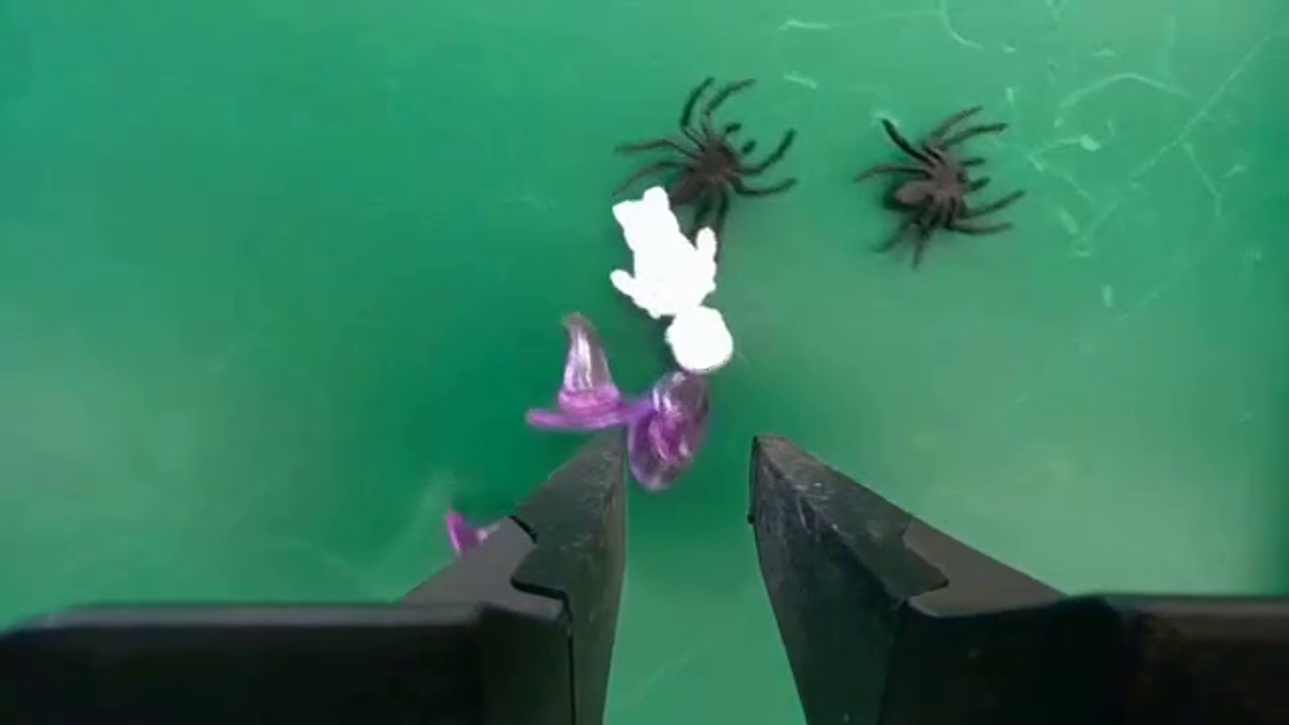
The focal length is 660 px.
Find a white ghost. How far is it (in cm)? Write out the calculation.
Location: (669, 282)
Endpoints: (651, 188), (681, 367)
Span in pixels = √((681 − 651)² + (367 − 188)²) = 181 px
Physical span ≈ 3.5 cm
Distance from the camera = focal length × physical span / span in pixels = 660 × 3.5 / 181 = 12.8 cm
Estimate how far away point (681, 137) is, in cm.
13.1
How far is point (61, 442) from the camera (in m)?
0.124
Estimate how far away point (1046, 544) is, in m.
0.143
